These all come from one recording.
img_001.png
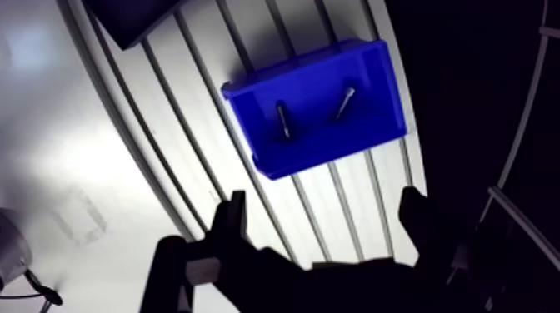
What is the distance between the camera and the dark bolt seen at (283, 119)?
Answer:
36.8 cm.
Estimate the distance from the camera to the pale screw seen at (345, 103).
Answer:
36.0 cm.
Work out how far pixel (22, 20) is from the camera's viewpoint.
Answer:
29.7 cm.
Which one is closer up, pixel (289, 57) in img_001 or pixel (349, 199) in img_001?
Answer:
Pixel (289, 57) in img_001.
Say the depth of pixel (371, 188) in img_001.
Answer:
42.4 cm.
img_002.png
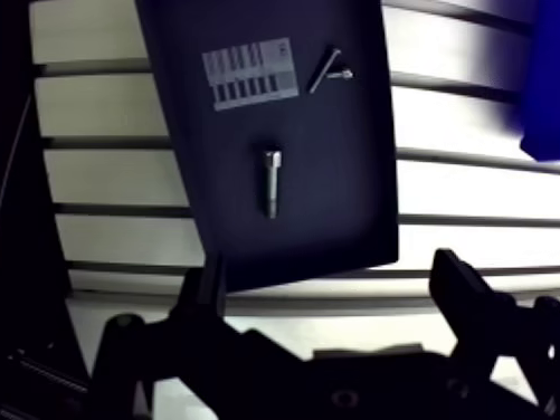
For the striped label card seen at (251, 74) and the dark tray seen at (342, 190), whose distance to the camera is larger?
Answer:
The dark tray.
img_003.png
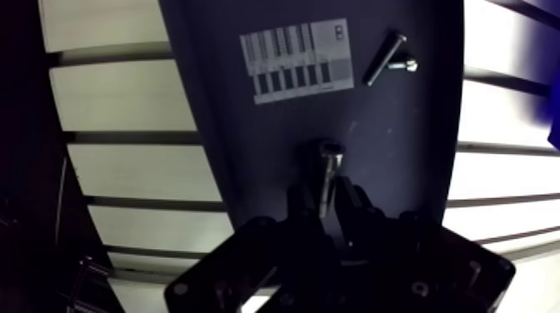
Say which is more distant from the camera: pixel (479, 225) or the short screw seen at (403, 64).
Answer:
Pixel (479, 225).
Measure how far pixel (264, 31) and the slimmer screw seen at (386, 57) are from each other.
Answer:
5.9 cm.
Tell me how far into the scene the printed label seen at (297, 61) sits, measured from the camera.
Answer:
14.6 cm.
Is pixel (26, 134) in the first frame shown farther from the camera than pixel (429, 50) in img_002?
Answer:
Yes.
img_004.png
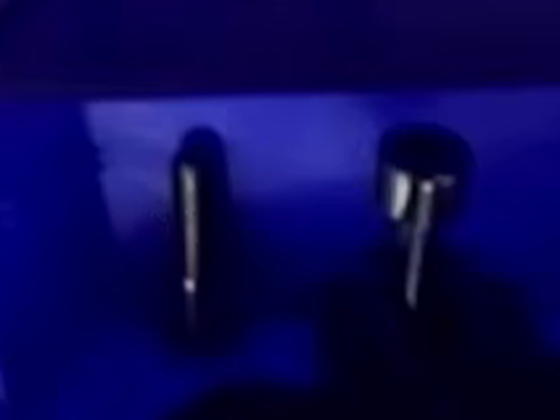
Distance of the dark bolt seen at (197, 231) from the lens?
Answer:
21.6 cm.
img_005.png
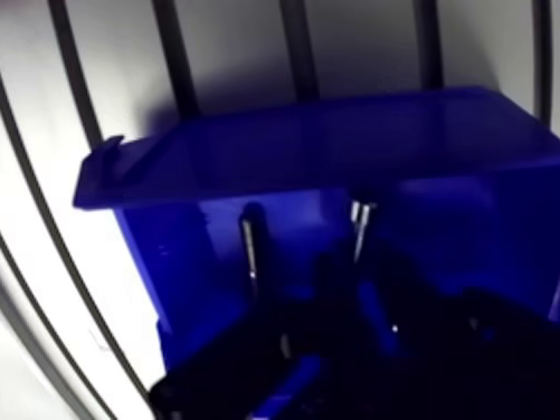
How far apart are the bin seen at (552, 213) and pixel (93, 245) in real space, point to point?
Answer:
21.5 cm.
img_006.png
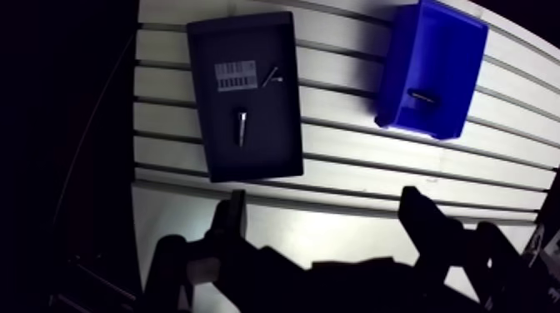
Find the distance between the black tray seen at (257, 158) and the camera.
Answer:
43.7 cm.
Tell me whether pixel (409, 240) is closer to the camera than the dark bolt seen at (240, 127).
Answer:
No.
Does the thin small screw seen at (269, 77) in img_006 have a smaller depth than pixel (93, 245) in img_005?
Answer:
No.
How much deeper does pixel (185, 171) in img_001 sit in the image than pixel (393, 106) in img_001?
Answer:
10.3 cm.
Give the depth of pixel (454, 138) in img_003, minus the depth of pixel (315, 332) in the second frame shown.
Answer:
-18.9 cm.
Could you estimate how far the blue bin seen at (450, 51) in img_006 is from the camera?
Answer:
36.9 cm.
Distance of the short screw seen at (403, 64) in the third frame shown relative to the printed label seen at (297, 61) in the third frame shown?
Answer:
5.3 cm.
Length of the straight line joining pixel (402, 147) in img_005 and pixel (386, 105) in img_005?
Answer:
4.2 cm.
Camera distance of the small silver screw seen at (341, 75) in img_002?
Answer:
23.8 cm.
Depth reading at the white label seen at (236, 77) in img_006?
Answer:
39.3 cm.
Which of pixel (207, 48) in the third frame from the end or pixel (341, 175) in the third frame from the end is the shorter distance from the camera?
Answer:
Pixel (207, 48) in the third frame from the end.
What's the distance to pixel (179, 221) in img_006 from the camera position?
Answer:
47.2 cm.
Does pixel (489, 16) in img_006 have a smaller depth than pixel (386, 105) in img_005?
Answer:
No.
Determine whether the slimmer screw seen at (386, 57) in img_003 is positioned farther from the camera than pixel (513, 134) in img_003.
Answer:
No.
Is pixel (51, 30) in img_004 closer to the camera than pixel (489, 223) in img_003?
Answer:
Yes.
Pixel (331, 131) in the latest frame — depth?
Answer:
43.0 cm.
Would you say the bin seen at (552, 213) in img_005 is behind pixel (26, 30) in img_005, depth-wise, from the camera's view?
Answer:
No.
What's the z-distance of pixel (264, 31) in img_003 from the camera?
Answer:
13.8 cm.
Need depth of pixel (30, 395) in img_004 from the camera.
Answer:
21.3 cm.
